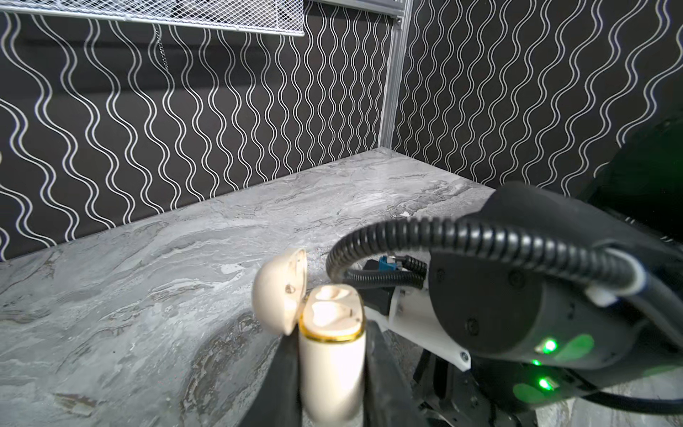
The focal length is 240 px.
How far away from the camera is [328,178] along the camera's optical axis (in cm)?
66.0

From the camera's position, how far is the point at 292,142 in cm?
68.2

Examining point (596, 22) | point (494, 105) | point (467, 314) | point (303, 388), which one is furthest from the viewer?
point (494, 105)

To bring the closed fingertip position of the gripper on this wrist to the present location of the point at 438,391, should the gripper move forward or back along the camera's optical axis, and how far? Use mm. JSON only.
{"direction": "forward", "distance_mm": 76}

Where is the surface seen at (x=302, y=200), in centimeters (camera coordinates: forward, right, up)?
(55.4, -7.7, -0.2)

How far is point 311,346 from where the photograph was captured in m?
0.069

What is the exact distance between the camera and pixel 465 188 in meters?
0.640

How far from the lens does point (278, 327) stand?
7.3 cm

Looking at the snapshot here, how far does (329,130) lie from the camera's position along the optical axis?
0.752 meters

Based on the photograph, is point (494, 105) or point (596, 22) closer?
point (596, 22)

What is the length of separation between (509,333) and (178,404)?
0.962ft

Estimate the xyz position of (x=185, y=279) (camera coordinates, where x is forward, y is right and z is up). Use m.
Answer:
(0.355, -0.222, -0.111)

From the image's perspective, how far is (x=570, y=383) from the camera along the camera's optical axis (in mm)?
130

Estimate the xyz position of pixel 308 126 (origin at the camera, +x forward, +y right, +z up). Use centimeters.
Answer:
(69.6, -7.8, 19.9)

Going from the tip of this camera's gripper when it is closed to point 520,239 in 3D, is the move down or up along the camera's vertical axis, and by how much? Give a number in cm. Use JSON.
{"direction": "up", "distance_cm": 4.0}

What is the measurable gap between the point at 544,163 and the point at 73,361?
89.4 cm

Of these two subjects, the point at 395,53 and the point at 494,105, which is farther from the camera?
the point at 395,53

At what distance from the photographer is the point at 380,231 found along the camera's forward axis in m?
0.082

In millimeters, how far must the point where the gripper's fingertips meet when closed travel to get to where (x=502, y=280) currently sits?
71

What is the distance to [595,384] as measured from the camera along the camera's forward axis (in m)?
0.125

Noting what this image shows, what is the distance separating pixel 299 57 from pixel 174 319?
57.8cm

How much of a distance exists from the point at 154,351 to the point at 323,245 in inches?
10.08

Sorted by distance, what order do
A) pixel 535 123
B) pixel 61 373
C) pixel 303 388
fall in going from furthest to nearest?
pixel 535 123 > pixel 61 373 > pixel 303 388

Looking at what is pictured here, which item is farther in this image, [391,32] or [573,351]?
[391,32]

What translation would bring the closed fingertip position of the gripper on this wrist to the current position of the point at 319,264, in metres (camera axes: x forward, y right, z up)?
(0.298, -0.026, -0.048)

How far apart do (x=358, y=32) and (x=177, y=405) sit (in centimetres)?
81.9

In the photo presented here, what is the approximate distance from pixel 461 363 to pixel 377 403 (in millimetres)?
137
